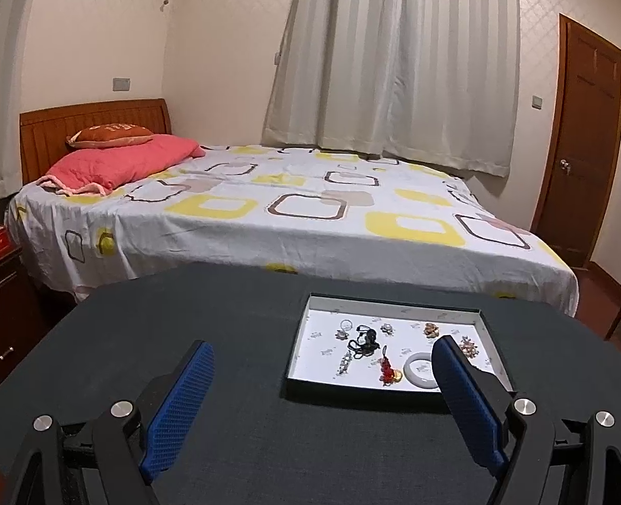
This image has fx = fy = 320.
depth to the white floor at (x=320, y=368) ... 17.1 inches
the red charm at (x=387, y=371) / the white floor at (x=320, y=368) distance ... 3.8 inches
depth difference (the surface at (x=291, y=152) farther than the surface at (x=294, y=397)) ... 59.1 inches
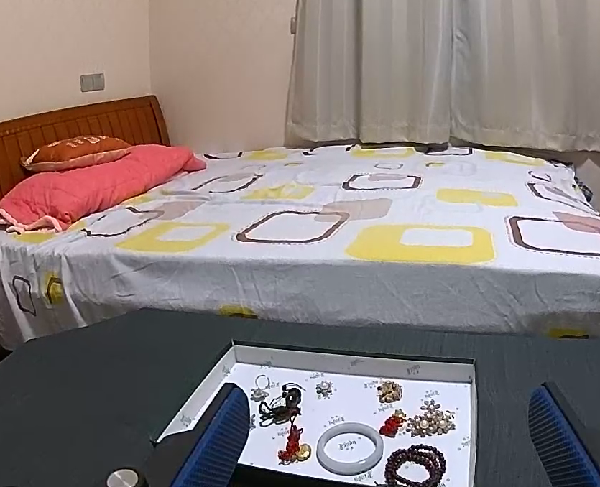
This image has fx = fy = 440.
depth to the white floor at (x=352, y=404) ... 19.3 inches
the surface at (x=474, y=174) / the pearl brooch at (x=430, y=420) distance ... 44.6 inches
depth difference (the bed at (x=319, y=243) farther than the pearl brooch at (x=430, y=420)) ... 15.8 inches
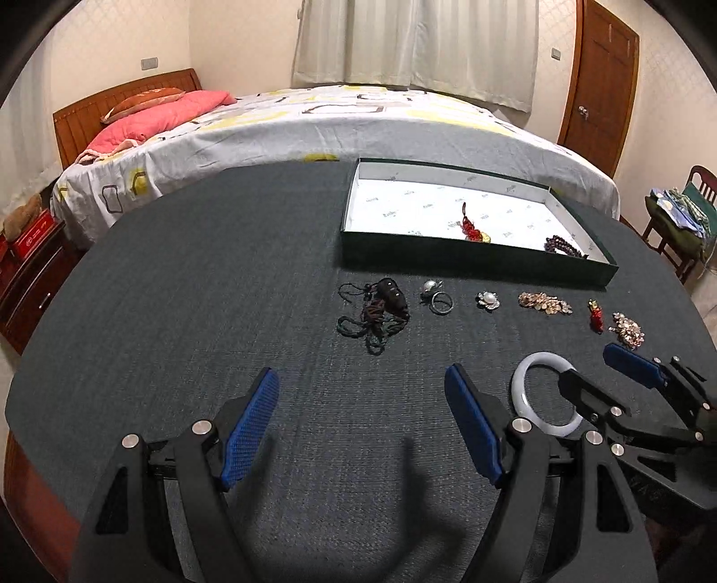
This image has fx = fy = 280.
depth to the surface at (x=452, y=398) ... 4.1 inches
the surface at (x=512, y=401) / the surface at (x=308, y=101) distance ... 41.0 inches
depth difference (the surface at (x=365, y=459) farther than the surface at (x=485, y=411)) ... 2.3 inches
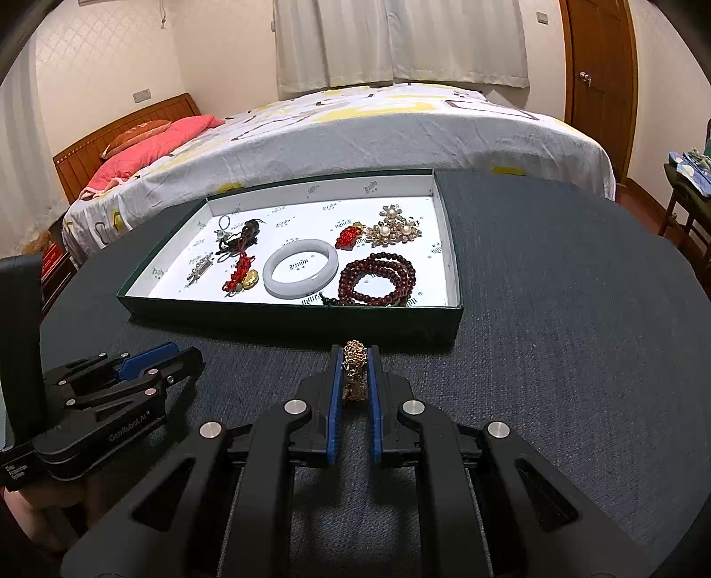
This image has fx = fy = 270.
depth to the surface at (x=424, y=290) ... 8.0 inches
the surface at (x=267, y=138) / the surface at (x=537, y=401) distance ... 23.2 inches
depth difference (the surface at (x=225, y=353) farther than the surface at (x=537, y=401)) ... 2.4 inches
